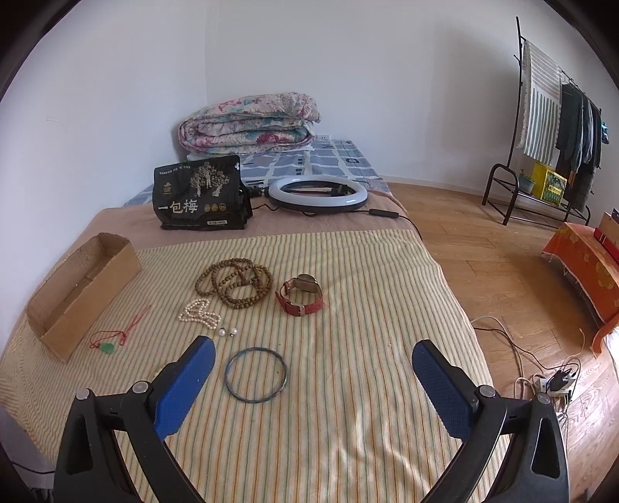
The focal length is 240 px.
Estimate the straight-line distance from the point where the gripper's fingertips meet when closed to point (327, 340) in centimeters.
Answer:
15.5

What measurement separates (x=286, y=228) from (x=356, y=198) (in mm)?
182

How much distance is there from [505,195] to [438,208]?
0.968 meters

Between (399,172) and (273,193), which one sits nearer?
(273,193)

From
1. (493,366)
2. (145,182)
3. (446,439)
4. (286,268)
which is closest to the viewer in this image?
(446,439)

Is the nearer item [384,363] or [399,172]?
[384,363]

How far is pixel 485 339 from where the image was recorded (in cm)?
61.2

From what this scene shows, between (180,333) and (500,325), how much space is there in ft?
3.076

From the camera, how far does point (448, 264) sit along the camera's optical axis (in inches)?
35.99

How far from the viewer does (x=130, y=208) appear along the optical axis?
603 mm

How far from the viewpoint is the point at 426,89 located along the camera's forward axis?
1168mm

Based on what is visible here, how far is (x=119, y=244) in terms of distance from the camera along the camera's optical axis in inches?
14.20

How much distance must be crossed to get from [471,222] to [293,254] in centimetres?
135.5

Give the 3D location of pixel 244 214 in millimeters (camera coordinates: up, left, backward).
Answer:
(113, 141, -477)

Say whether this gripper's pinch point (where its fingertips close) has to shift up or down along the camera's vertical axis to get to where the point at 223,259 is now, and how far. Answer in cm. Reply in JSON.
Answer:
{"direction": "up", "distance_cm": 5.3}

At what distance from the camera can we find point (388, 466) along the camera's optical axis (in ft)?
0.511

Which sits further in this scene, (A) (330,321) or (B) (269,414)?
(A) (330,321)

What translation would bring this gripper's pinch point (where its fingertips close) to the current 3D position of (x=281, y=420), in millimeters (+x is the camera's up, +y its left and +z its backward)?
(-113, 31, -70)

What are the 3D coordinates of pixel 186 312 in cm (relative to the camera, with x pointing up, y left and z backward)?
(-6.1, 17.4, -29.5)

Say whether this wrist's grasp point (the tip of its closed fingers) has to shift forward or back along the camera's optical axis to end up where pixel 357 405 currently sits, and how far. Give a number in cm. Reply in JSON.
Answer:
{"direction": "forward", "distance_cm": 7.9}

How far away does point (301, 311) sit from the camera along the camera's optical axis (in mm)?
296

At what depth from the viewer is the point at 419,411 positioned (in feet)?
0.641

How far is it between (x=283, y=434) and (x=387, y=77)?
1820 mm

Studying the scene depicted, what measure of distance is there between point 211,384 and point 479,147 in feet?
7.120

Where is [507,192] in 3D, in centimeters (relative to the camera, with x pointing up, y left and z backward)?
(68.4, -174.8, -149.9)

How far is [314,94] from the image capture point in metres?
1.271

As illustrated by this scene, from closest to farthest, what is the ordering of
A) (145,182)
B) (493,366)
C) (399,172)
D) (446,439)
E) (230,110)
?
(446,439) < (493,366) < (145,182) < (230,110) < (399,172)
